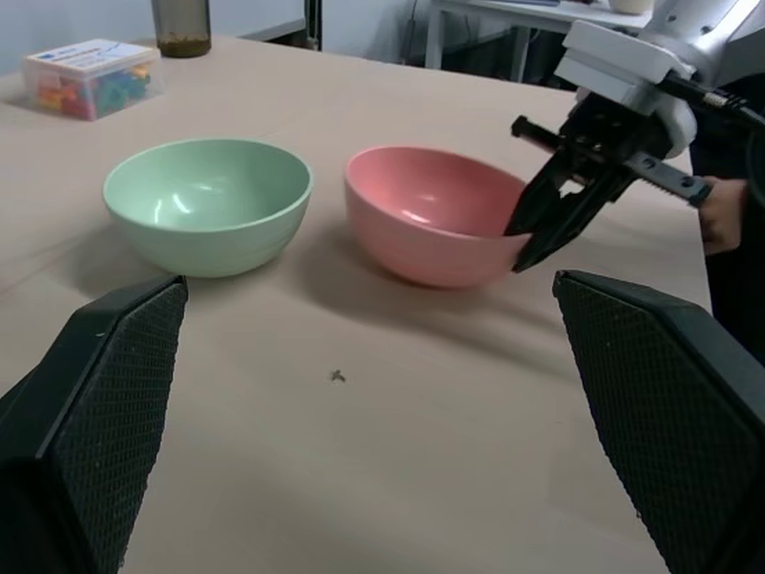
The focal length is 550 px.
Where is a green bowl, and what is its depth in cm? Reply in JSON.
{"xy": [206, 208], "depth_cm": 39.5}
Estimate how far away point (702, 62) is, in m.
0.28
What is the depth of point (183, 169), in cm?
39.3
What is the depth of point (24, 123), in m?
0.56
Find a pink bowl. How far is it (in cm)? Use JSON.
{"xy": [428, 210], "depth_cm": 39.7}
